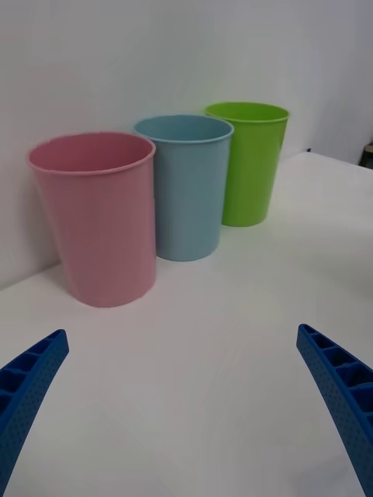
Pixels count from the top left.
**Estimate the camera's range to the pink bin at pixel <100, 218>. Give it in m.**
0.380 metres or so.

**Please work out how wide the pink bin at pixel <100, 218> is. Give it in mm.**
144 millimetres or so.

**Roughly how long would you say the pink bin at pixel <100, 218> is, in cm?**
Looks like 26.6 centimetres.

